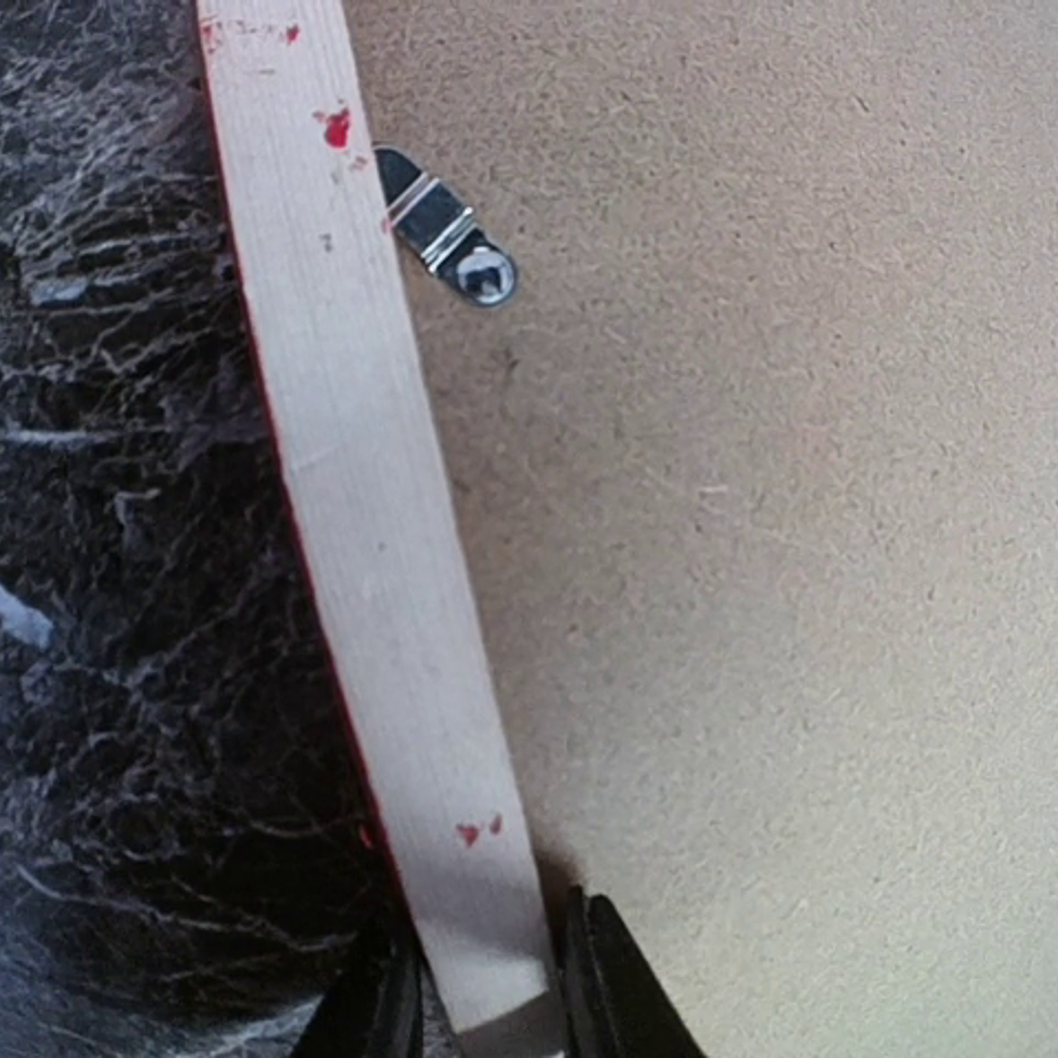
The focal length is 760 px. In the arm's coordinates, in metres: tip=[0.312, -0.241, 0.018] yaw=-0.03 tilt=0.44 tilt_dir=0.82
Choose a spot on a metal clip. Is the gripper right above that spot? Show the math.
Metal clip: at (433, 221)
Where the gripper would land: (492, 932)
Offset right in the image ≈ -0.006 m
Offset up in the image ≈ 0.091 m
Image right, in the arm's axes = (cos(yaw), sin(yaw)) = (cos(-0.03), sin(-0.03)) = (1.000, -0.030)
Image up, in the arm's axes = (-sin(yaw), cos(yaw)) = (0.030, 1.000)
Move = offset right * image right + offset up * image up = -0.006 * (1.000, -0.030) + 0.091 * (0.030, 1.000) = (-0.003, 0.091) m
Goal = tip + move = (0.312, -0.241) + (-0.003, 0.091) = (0.309, -0.150) m
Length of the move = sqrt((-0.003)^2 + 0.091^2) = 0.091 m
Lined up (within 0.02 m)? 0.091 >= 0.02, so no
